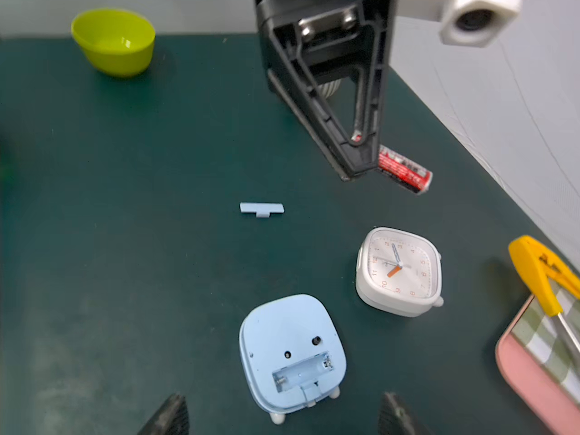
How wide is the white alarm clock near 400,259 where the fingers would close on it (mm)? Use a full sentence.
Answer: The physical width of the white alarm clock near 400,259 comes out to 100 millimetres.
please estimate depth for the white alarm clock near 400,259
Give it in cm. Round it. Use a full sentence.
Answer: Measured from the camera, the white alarm clock near 400,259 is 38 centimetres away.
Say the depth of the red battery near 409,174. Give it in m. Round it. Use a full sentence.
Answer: From where the picture was taken, the red battery near 409,174 is about 0.18 metres away.
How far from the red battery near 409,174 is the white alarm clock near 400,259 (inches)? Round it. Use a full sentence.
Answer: The red battery near 409,174 lies at a distance from the white alarm clock near 400,259 of about 9 inches.
